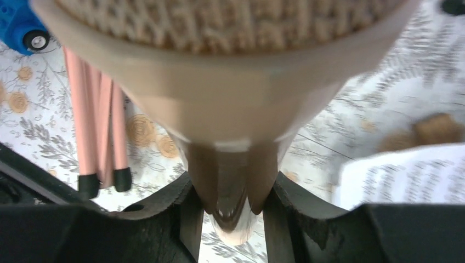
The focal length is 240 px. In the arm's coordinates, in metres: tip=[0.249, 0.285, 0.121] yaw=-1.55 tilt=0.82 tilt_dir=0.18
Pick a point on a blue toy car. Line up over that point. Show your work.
Blue toy car: at (24, 35)
Spot straight below the gripper: (233, 163)
Error right in the picture ~ -0.259 m
Error up in the picture ~ 0.125 m
Picture right, in the arm's axes = (cos(yaw), sin(yaw)) = (cos(-1.55), sin(-1.55)) = (0.021, -1.000)
Picture up, in the arm's axes = (-sin(yaw), cos(yaw)) = (1.000, 0.021)
Move = error right * picture right + error up * picture up = -0.259 * (0.021, -1.000) + 0.125 * (1.000, 0.021) = (0.120, 0.262) m
Goal = tip + move = (0.249, 0.285) + (0.120, 0.262) = (0.369, 0.547) m
Length of the move = sqrt(0.120**2 + 0.262**2) = 0.288 m
Already lined up (within 0.02 m)? 0.288 >= 0.02, so no
